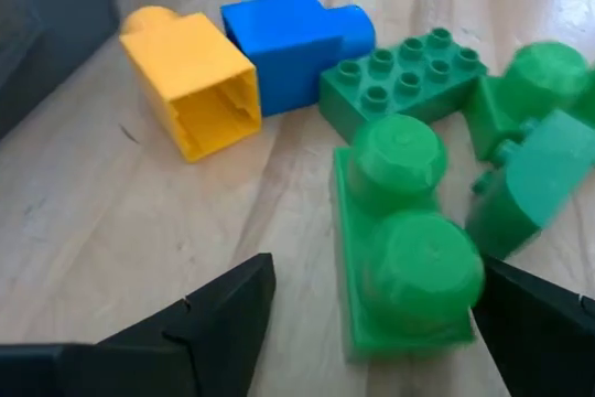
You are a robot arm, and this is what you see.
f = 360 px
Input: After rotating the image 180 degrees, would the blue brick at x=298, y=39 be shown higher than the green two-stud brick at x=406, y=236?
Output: no
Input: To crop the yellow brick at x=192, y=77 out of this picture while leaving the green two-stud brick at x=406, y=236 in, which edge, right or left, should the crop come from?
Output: left
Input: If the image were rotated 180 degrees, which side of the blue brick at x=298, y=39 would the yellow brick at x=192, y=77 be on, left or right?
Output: right
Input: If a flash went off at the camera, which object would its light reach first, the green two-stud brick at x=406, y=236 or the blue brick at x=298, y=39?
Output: the green two-stud brick
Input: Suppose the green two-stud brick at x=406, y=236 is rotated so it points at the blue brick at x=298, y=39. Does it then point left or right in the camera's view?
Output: left
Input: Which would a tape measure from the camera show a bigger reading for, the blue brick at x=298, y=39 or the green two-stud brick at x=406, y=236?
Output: the blue brick
